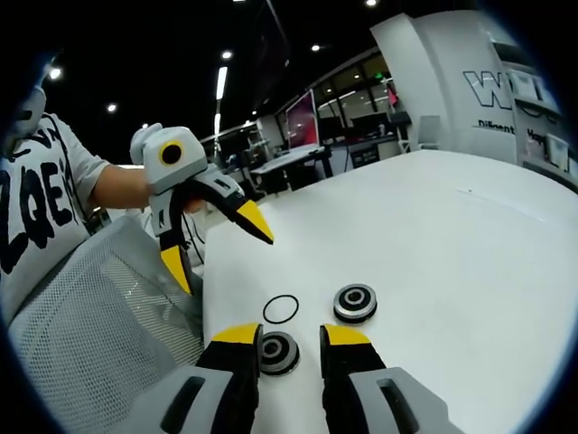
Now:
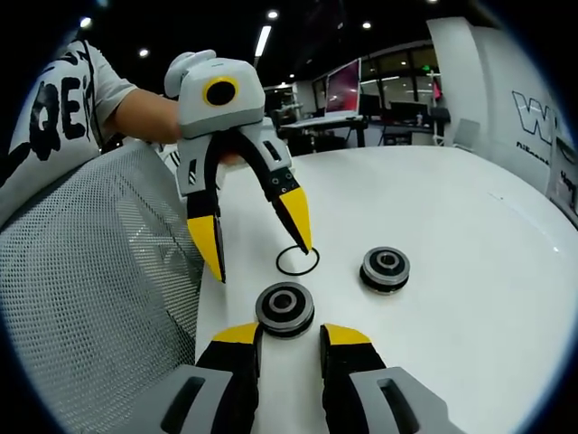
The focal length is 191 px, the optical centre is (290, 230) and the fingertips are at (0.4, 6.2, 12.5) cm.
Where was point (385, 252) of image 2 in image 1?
[351, 290]
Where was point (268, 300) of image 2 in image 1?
[260, 348]
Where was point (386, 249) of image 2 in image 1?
[353, 286]
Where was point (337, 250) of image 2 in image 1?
[313, 294]
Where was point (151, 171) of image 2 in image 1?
[137, 242]
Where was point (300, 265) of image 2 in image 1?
[283, 313]
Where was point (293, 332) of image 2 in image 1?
[282, 371]
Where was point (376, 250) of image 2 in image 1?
[344, 290]
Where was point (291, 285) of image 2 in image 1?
[276, 333]
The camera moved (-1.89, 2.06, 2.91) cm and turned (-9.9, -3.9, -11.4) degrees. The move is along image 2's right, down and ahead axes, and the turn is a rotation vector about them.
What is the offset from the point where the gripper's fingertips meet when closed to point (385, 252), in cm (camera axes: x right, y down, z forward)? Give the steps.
In image 1: (351, 290)
Lens distortion: too large to triangulate
Depth ≈ 14.9 cm
Right of the camera ≈ 8.1 cm
Down from the camera ≈ 1.9 cm
Offset = (right, down, depth) - fingertips = (8.1, 1.9, 14.9) - (0.4, 6.2, 12.5) = (7.7, -4.3, 2.4) cm
Between the fingers? no
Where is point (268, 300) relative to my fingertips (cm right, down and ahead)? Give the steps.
In image 1: (260, 348)
Lens distortion: too large to triangulate
Depth ≈ 13.1 cm
Right of the camera ≈ -1.6 cm
Down from the camera ≈ 5.1 cm
Offset = (right, down, depth) - fingertips = (-1.6, 5.1, 13.1) - (0.4, 6.2, 12.5) = (-2.0, -1.1, 0.6) cm
Between the fingers? maybe
